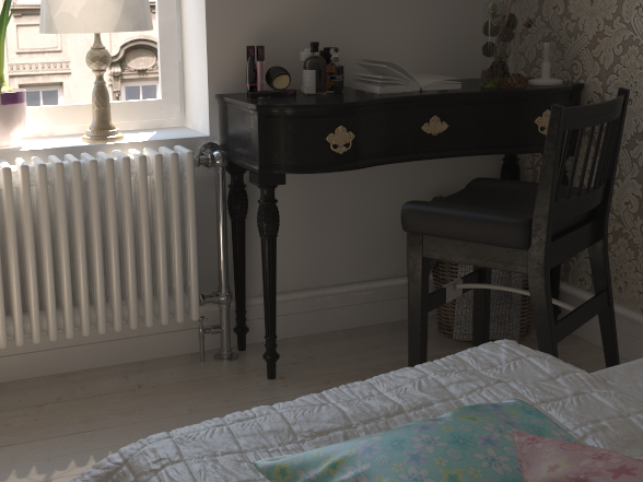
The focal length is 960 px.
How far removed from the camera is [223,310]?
3000 mm

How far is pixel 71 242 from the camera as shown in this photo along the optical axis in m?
2.81

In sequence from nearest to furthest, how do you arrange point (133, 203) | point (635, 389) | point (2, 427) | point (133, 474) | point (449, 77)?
1. point (133, 474)
2. point (635, 389)
3. point (2, 427)
4. point (133, 203)
5. point (449, 77)

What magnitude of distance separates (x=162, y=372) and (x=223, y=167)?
25.6 inches

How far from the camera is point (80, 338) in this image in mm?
2925

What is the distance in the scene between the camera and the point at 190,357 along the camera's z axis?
3.05m

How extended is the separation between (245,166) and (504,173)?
1054mm

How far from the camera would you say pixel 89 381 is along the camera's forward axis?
113 inches

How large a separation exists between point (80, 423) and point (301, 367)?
0.71 metres

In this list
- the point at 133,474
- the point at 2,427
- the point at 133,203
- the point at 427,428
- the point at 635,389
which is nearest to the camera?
the point at 427,428

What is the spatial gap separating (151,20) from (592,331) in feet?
5.57

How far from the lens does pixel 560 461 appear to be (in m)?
0.97

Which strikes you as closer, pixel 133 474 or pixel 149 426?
pixel 133 474

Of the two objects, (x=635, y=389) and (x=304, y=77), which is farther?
(x=304, y=77)

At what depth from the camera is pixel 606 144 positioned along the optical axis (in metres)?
2.49

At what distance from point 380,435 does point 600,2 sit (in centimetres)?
222

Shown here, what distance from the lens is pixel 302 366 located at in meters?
2.98

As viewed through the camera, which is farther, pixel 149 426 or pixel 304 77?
pixel 304 77

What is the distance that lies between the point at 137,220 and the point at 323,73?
2.31 feet

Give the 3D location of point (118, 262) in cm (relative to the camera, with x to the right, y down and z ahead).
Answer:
(-59, 6, 276)

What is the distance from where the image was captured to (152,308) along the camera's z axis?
284cm

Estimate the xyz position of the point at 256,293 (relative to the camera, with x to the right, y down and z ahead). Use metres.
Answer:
(-0.21, 0.17, 3.15)

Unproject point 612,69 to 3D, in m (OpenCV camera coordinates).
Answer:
(0.87, -0.52, 2.96)
